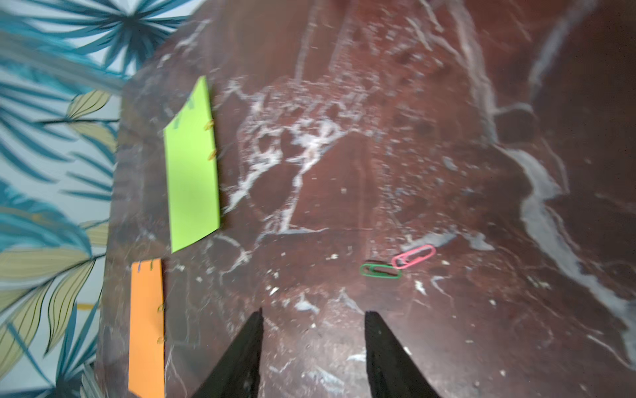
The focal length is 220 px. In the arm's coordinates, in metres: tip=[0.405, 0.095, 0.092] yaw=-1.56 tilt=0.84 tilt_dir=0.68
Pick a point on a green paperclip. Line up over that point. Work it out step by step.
Green paperclip: pixel (380, 271)
Where the gripper would land: (377, 287)
Error right in the image ≈ 0.003 m
Error up in the image ≈ 0.011 m
Image right, in the arm's axes = (cos(yaw), sin(yaw)) = (cos(-1.56), sin(-1.56)) = (0.011, -1.000)
Image up, in the arm's axes = (-sin(yaw), cos(yaw)) = (1.000, 0.011)
Move = error right × image right + error up × image up = 0.003 × (0.011, -1.000) + 0.011 × (1.000, 0.011) = (0.011, -0.003) m
Target = tip + move = (0.405, 0.095) + (0.011, -0.003) = (0.416, 0.092) m
Length of the move = √(0.011² + (-0.003)²) = 0.011 m
Already lined up (within 0.02 m)? 0.011 < 0.02, so yes
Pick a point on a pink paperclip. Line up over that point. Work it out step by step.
Pink paperclip: pixel (414, 256)
Where the gripper would land: (377, 287)
Error right in the image ≈ 0.026 m
Error up in the image ≈ 0.022 m
Image right, in the arm's axes = (cos(yaw), sin(yaw)) = (cos(-1.56), sin(-1.56)) = (0.011, -1.000)
Image up, in the arm's axes = (-sin(yaw), cos(yaw)) = (1.000, 0.011)
Move = error right × image right + error up × image up = 0.026 × (0.011, -1.000) + 0.022 × (1.000, 0.011) = (0.022, -0.026) m
Target = tip + move = (0.405, 0.095) + (0.022, -0.026) = (0.427, 0.069) m
Length of the move = √(0.022² + (-0.026)²) = 0.034 m
Already lined up (within 0.02 m)? 0.034 ≥ 0.02, so no
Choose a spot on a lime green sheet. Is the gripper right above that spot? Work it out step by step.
Lime green sheet: pixel (192, 179)
Where the gripper would land: (377, 287)
Error right in the image ≈ -0.273 m
Error up in the image ≈ 0.109 m
Image right, in the arm's axes = (cos(yaw), sin(yaw)) = (cos(-1.56), sin(-1.56)) = (0.011, -1.000)
Image up, in the arm's axes = (-sin(yaw), cos(yaw)) = (1.000, 0.011)
Move = error right × image right + error up × image up = -0.273 × (0.011, -1.000) + 0.109 × (1.000, 0.011) = (0.106, 0.274) m
Target = tip + move = (0.405, 0.095) + (0.106, 0.274) = (0.511, 0.369) m
Length of the move = √(0.106² + 0.274²) = 0.294 m
Lined up (within 0.02 m)? 0.294 ≥ 0.02, so no
